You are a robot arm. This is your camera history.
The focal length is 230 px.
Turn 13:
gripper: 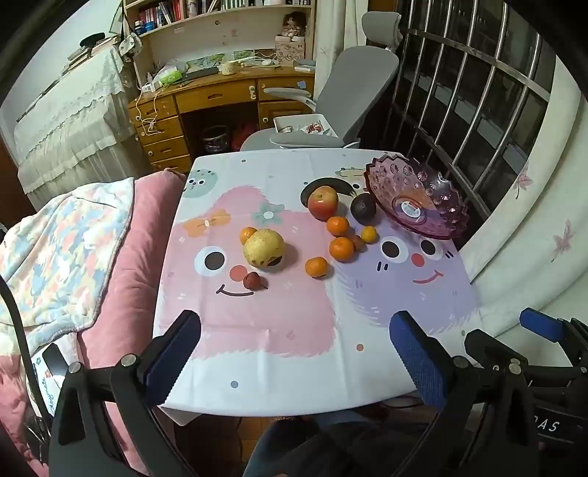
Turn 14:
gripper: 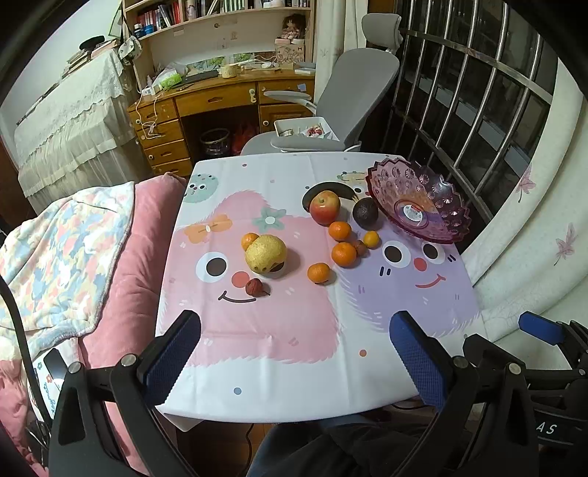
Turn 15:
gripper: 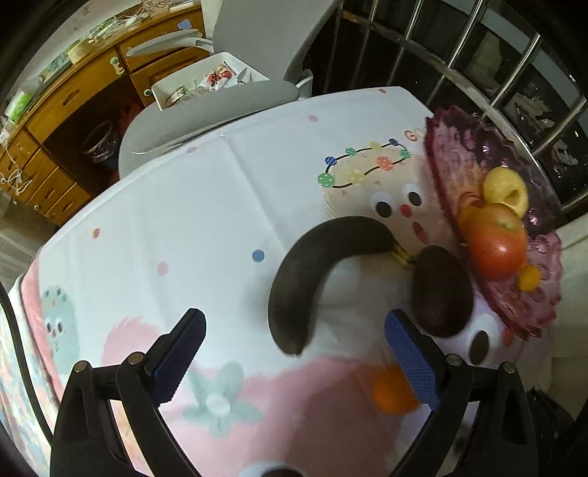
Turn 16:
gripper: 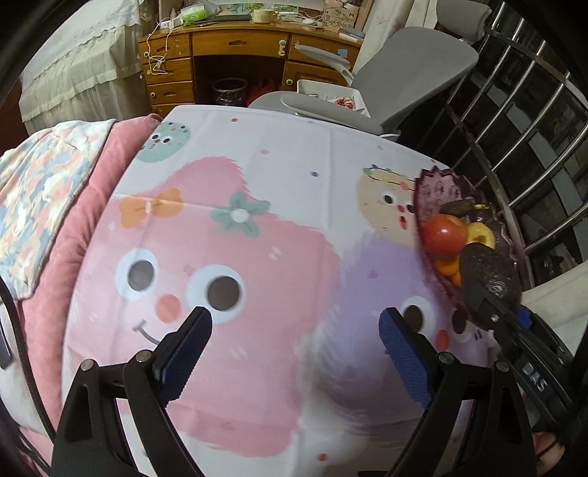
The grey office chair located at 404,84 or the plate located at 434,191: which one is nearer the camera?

plate

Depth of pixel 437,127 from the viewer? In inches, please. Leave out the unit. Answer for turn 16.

24.2

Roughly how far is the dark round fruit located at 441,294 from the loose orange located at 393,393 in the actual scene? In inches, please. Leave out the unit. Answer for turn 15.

3.4

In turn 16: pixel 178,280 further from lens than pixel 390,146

no

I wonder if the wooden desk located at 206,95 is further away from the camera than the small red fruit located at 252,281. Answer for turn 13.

yes

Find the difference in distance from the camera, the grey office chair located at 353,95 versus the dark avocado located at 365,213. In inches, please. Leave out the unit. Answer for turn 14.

9.4

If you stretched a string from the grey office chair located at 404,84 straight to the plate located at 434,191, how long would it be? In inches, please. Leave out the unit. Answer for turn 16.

14.7

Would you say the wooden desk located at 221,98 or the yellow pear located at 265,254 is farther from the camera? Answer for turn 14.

wooden desk

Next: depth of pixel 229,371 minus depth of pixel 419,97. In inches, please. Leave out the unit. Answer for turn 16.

-6.6

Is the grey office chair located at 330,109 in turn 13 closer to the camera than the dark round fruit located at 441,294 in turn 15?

no

